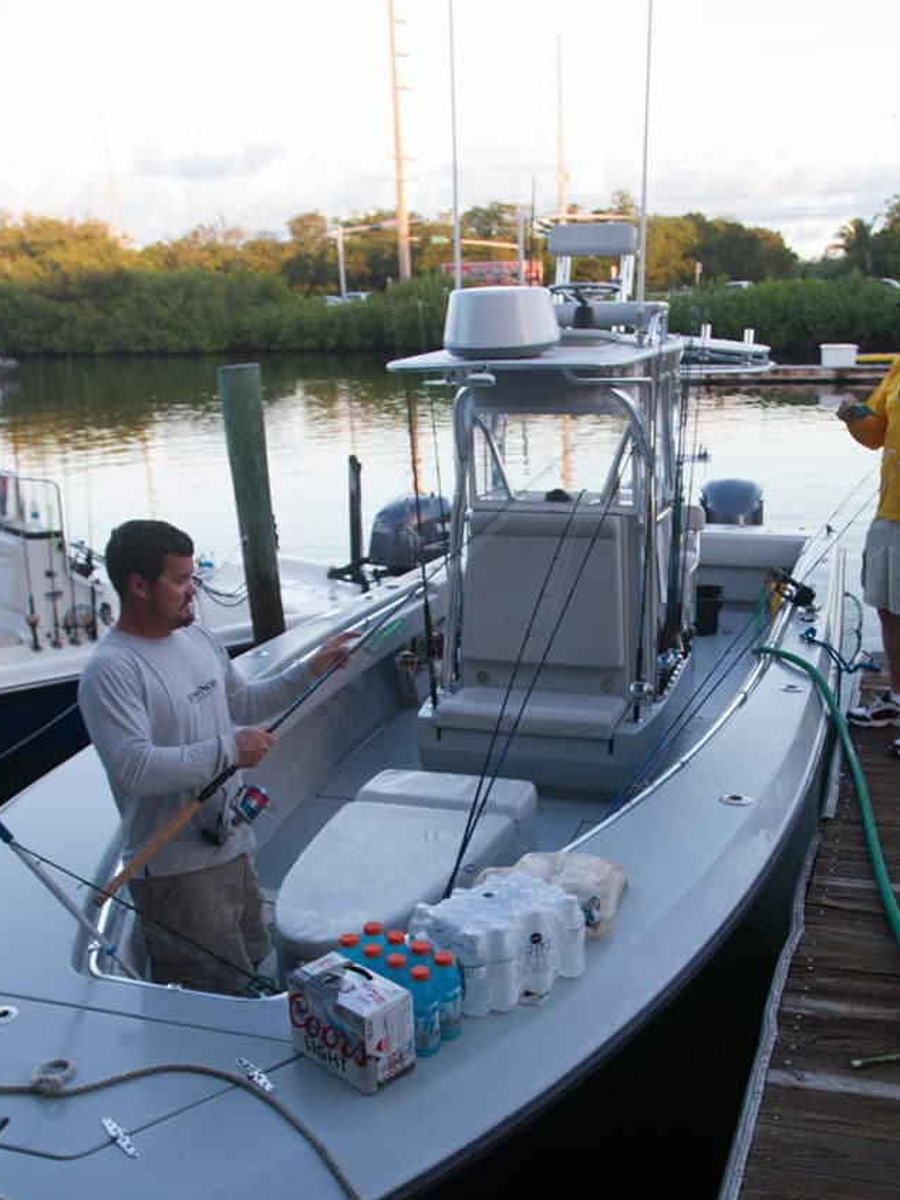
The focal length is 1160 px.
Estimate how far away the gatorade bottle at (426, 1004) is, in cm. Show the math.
Opposite edges: (421, 964), (430, 1056)
Real size ≈ 17.8 cm
Apparent size = √((430 - 421)² + (1056 - 964)²) = 92 px
Depth = focal length × real size / apparent size = 1160 × 17.8 / 92 = 224.4 cm
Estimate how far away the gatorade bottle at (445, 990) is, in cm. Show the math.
Opposite edges: (441, 950), (454, 1038)
Real size ≈ 17.5 cm
Apparent size = √((454 - 441)² + (1038 - 950)²) = 89 px
Depth = focal length × real size / apparent size = 1160 × 17.5 / 89 = 228.1 cm
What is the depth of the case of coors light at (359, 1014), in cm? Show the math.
Opposite edges: (351, 961), (351, 1087)
Real size ≈ 23.0 cm
Apparent size = 1087 - 961 = 126 px
Depth = focal length × real size / apparent size = 1160 × 23.0 / 126 = 211.7 cm
